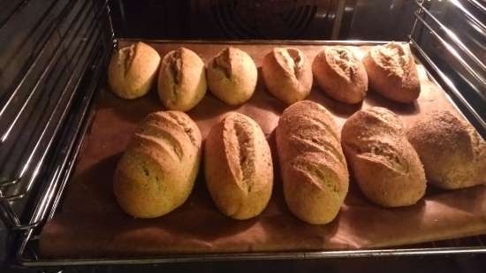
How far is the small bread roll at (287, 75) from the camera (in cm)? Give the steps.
Edges: (287, 47), (287, 104)
Actual size: about 6.8 cm
Apparent size = 104 - 47 = 57 px
Focal length: about 350 px
Distance = focal length * actual size / apparent size = 350 * 6.8 / 57 = 41.8 cm
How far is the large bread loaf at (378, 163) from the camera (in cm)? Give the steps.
Edges: (361, 109), (407, 205)
Actual size: about 10.0 cm
Apparent size = sqrt((407 - 361)^2 + (205 - 109)^2) = 106 px
Distance = focal length * actual size / apparent size = 350 * 10.0 / 106 = 33.0 cm
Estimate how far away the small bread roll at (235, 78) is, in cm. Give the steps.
Edges: (232, 46), (232, 105)
Actual size: about 6.9 cm
Apparent size = 105 - 46 = 59 px
Distance = focal length * actual size / apparent size = 350 * 6.9 / 59 = 40.9 cm
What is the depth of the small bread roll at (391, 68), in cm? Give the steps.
Edges: (394, 41), (394, 101)
Actual size: about 7.3 cm
Apparent size = 101 - 41 = 60 px
Distance = focal length * actual size / apparent size = 350 * 7.3 / 60 = 42.6 cm
